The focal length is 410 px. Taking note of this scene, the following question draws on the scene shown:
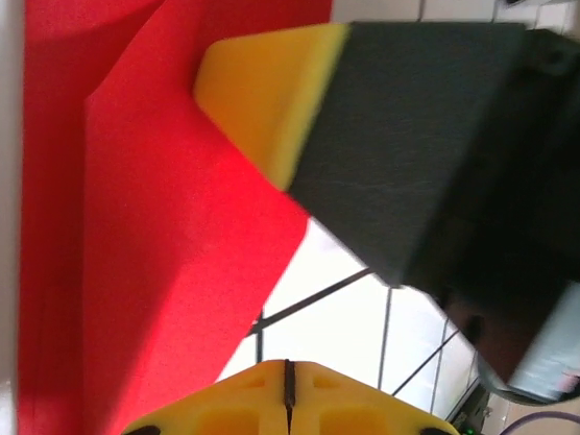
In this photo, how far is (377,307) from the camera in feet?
0.72

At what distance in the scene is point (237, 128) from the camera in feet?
0.31

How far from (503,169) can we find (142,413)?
115mm

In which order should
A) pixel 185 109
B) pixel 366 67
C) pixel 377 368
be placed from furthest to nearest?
pixel 377 368 → pixel 185 109 → pixel 366 67

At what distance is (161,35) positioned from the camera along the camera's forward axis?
0.10 meters

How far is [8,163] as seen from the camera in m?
0.08

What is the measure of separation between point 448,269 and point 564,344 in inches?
1.10

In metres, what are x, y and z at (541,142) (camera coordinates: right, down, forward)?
(0.055, -0.016, 0.090)

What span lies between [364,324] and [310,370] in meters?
0.13

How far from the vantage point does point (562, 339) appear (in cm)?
7.3

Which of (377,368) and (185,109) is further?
(377,368)

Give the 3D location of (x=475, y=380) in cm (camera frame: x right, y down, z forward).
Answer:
(20.0, 17.5, 43.9)

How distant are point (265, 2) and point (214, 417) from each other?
10.9 centimetres

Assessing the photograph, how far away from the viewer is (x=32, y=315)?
88mm

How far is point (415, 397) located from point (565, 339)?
0.840 feet

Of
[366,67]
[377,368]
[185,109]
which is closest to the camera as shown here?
[366,67]

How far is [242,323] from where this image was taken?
0.14 meters

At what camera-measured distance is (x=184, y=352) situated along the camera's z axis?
12.3 centimetres

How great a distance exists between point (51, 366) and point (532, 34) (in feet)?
0.41

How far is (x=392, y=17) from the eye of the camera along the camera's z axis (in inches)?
6.79

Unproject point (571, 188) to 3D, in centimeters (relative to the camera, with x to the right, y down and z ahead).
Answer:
(5.7, -0.6, 8.3)

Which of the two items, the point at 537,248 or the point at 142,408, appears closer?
the point at 537,248
